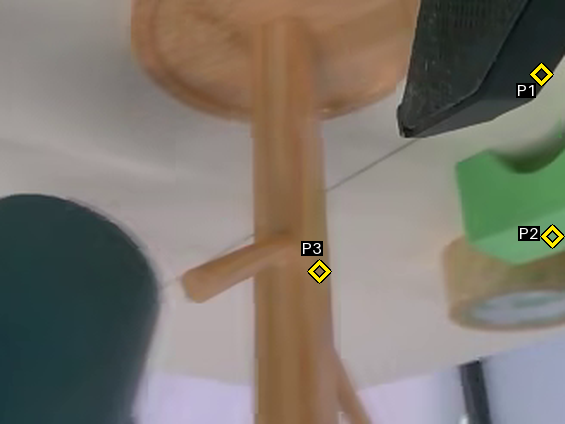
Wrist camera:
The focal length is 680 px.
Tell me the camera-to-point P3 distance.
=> 226 millimeters
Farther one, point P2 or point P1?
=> point P2
